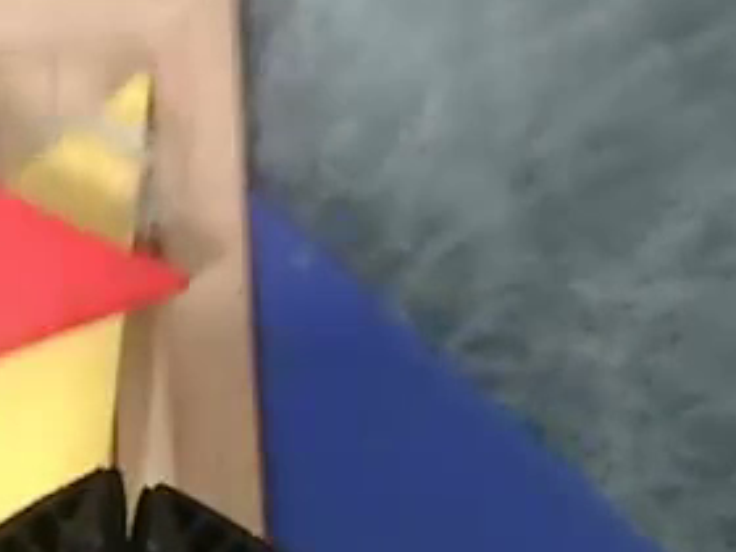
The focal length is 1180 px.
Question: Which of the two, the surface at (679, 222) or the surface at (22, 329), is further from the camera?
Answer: The surface at (679, 222).

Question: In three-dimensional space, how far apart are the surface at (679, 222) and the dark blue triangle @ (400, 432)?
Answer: About 1.7 inches.

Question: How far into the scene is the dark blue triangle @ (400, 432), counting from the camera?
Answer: About 5.5 inches.

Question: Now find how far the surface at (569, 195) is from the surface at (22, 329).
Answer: About 2.7 inches.

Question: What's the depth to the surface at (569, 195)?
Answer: About 5.8 inches.

